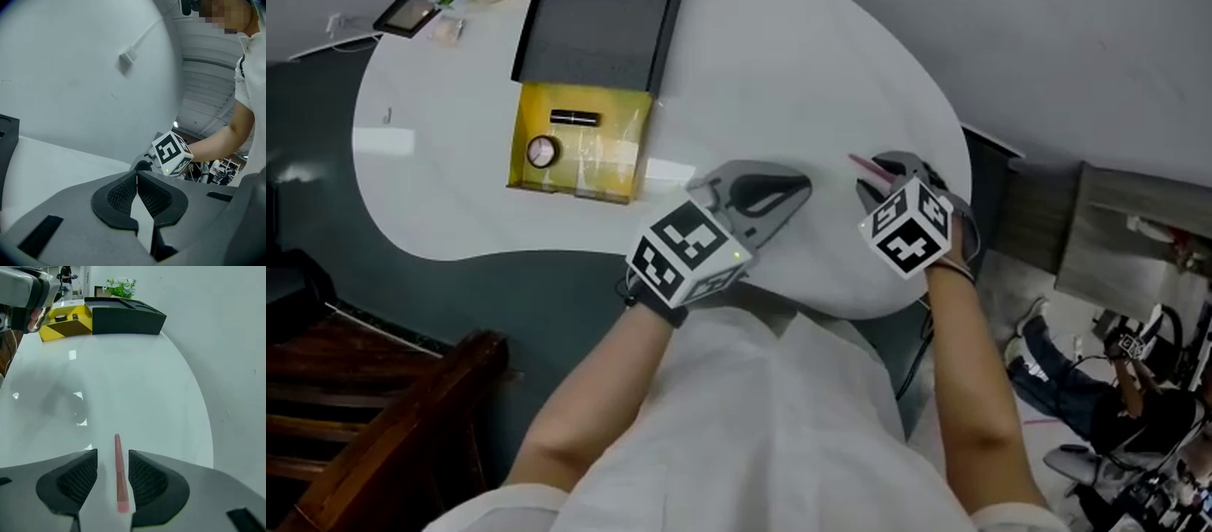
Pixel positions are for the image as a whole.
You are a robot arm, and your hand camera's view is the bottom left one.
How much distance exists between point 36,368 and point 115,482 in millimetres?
265

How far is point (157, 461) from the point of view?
0.080 metres

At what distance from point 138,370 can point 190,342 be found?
0.822 feet

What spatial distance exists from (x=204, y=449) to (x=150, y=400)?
0.147 metres

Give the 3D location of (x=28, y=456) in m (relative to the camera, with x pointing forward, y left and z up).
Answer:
(0.088, 0.144, -0.084)

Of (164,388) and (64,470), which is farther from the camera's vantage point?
(164,388)

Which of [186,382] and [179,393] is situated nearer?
[179,393]

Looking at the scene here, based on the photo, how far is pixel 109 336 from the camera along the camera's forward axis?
0.279 meters

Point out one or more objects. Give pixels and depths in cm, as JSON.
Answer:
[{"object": "white table", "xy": [122, 386], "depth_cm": 19.5}, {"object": "slim pink makeup pencil", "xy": [119, 479], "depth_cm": 11.6}]

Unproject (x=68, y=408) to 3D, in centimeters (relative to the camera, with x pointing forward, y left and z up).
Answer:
(14.4, 10.3, -1.5)

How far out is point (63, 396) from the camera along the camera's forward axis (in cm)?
15.0

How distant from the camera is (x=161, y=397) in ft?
0.682

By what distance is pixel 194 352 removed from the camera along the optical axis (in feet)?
1.051

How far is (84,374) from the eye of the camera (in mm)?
185

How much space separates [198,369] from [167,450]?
0.294 m

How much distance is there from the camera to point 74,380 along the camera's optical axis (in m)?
0.171

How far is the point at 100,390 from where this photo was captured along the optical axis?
17.7 centimetres

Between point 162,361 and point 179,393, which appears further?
point 162,361
